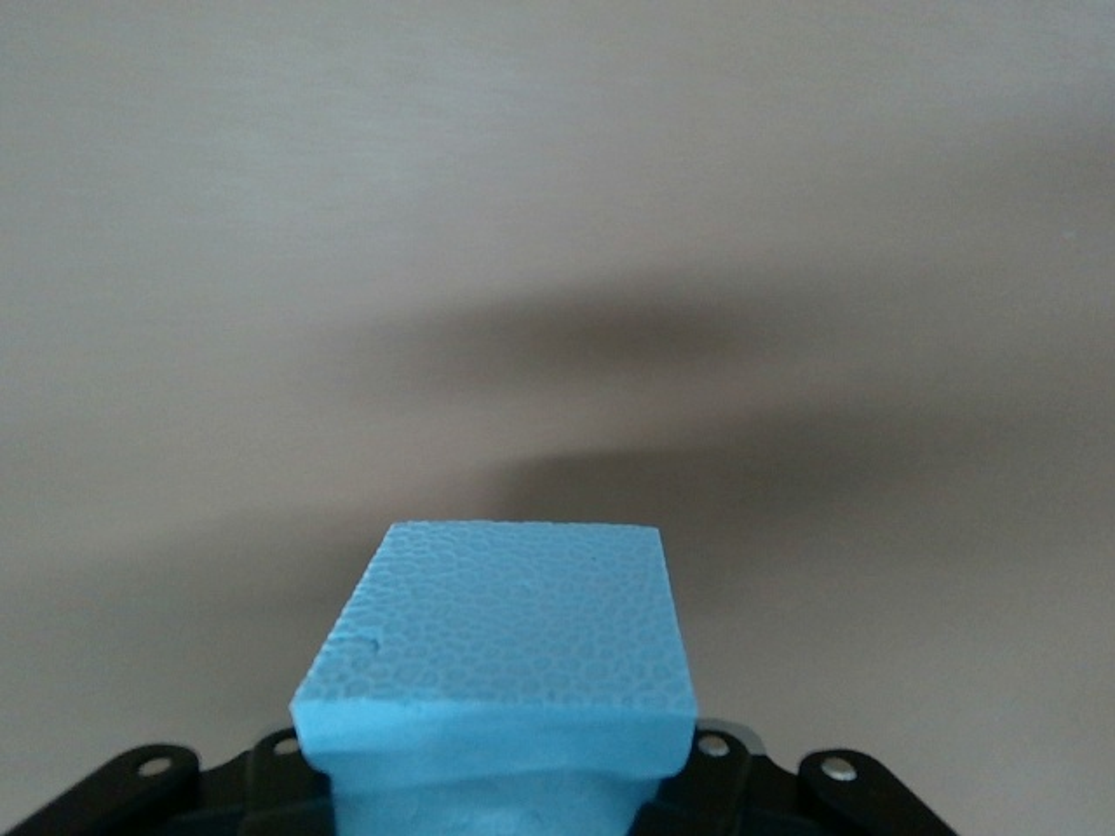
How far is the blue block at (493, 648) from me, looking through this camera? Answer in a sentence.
The blue block at (493, 648) has a depth from the camera of 11.3 centimetres.
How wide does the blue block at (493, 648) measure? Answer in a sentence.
The true width of the blue block at (493, 648) is 6.1 centimetres.
